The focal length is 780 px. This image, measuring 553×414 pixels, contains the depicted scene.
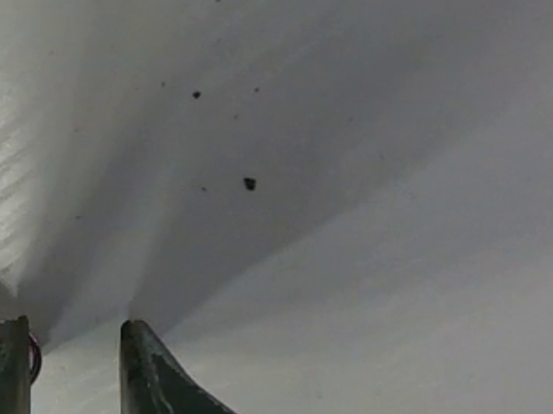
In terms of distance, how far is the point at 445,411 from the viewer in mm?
164

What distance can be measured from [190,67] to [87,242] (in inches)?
1.45

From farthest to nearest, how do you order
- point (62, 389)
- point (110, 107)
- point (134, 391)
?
point (62, 389) > point (110, 107) > point (134, 391)

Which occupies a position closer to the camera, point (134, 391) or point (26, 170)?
point (134, 391)

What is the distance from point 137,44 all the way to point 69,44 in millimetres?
11

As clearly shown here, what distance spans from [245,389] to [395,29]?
0.241ft

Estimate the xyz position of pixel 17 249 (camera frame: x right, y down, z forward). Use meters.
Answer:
(-0.047, 0.008, 0.137)

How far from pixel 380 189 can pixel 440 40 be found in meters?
0.03

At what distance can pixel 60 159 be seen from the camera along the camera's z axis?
0.429 feet

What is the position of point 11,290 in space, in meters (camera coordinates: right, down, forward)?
(-0.050, 0.016, 0.141)

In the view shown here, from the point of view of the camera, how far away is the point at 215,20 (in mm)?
125

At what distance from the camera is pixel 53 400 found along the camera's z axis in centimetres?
15.3

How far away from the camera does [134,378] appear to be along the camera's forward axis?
111mm

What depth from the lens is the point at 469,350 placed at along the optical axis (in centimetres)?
15.8

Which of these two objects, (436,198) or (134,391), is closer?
(134,391)

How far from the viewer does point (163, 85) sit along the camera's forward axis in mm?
128

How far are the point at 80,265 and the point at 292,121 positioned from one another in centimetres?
4.6

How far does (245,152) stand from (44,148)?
34mm

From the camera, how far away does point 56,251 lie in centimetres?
13.9

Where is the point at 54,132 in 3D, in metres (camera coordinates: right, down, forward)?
(-0.037, -0.013, 0.129)

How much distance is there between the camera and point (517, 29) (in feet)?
0.43

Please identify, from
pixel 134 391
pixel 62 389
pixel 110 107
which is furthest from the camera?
pixel 62 389
